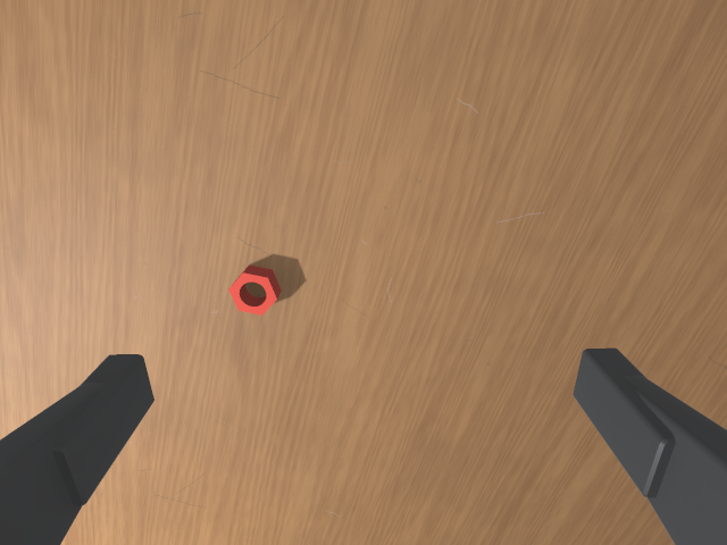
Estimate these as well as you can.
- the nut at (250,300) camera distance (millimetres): 266
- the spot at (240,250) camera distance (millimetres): 261
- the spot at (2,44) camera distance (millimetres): 222
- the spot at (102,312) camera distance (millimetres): 279
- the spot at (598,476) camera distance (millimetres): 323
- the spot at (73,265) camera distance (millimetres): 267
